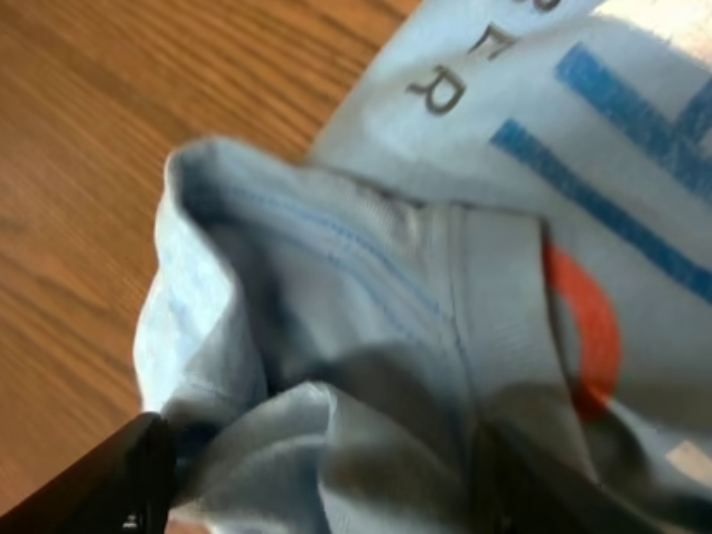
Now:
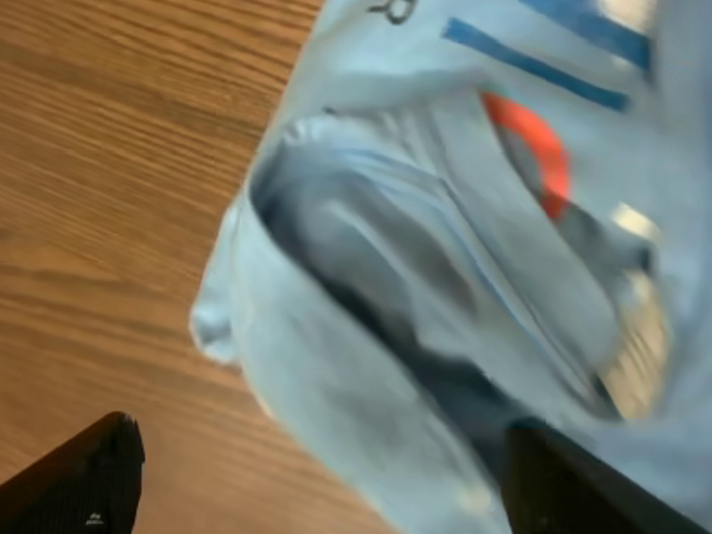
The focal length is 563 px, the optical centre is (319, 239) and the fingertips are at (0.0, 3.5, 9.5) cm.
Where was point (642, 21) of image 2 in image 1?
out of view
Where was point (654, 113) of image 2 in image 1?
out of view
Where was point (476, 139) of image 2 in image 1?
[515, 285]
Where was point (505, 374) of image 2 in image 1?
out of view
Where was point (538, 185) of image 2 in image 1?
[574, 372]
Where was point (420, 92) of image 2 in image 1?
[456, 201]
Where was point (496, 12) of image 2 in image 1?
[571, 128]
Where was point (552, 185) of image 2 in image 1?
[590, 379]
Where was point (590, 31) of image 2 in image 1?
[697, 181]
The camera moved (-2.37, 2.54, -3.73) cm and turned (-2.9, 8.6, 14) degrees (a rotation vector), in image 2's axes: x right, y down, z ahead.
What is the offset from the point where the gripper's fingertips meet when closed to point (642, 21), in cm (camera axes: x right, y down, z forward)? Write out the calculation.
Match in image 1: out of view, so can't triangulate
Depth ≈ 15.3 cm
Right of the camera = (x - centre x) * depth / focal length = (642 - 319) * 15.3 / 563 = 8.8 cm
Down from the camera = (y - centre y) * depth / focal length = (21 - 239) * 15.3 / 563 = -5.9 cm
From the fingertips = (right, down, depth) - fingertips = (8.8, -5.9, 15.3) - (0.0, 3.5, 9.5) = (8.8, -9.4, 5.8) cm
Would the fingertips close on that exact spot? no
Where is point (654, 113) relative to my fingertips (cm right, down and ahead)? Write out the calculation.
Match in image 1: out of view, so can't triangulate
Depth ≈ 14.8 cm
Right of the camera = (x - centre x) * depth / focal length = (654 - 319) * 14.8 / 563 = 8.8 cm
Down from the camera = (y - centre y) * depth / focal length = (113 - 239) * 14.8 / 563 = -3.3 cm
From the fingertips = (right, down, depth) - fingertips = (8.8, -3.3, 14.8) - (0.0, 3.5, 9.5) = (8.8, -6.8, 5.3) cm
Would the fingertips close on that exact spot? no
